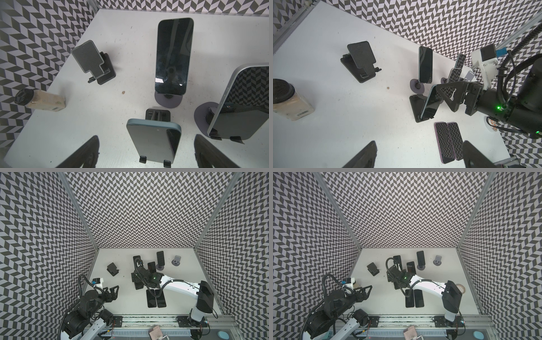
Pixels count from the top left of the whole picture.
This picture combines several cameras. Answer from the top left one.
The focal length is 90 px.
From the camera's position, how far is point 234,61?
0.283 m

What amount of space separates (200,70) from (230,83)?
18.9 cm

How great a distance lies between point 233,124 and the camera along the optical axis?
15.5 centimetres

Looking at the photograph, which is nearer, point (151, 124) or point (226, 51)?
point (151, 124)

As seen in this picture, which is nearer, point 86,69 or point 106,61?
point 86,69

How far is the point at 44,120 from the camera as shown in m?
0.336

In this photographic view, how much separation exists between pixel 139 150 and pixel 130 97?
0.147m

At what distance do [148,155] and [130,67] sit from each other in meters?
0.255

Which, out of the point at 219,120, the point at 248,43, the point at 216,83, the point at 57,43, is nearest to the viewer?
the point at 219,120

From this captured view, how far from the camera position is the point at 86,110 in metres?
0.316

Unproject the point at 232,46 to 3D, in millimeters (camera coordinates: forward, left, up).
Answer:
(301, -288, 125)

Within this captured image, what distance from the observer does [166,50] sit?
0.636 ft

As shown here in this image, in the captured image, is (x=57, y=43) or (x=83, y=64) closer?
(x=83, y=64)

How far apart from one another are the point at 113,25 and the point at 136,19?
0.114 m

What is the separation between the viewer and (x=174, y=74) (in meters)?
0.198

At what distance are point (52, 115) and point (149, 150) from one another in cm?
37.5

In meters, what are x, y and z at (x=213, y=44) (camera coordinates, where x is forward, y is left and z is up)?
(0.317, -0.238, 0.138)

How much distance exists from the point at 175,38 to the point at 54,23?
0.523 metres

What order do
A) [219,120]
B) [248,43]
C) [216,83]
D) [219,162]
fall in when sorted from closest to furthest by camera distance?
[219,162]
[219,120]
[216,83]
[248,43]

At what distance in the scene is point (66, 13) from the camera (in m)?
0.436

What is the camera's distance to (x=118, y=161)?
24.8 centimetres

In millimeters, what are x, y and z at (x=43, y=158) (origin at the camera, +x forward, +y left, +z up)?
(289, 305, -204)

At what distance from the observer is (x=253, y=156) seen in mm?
202
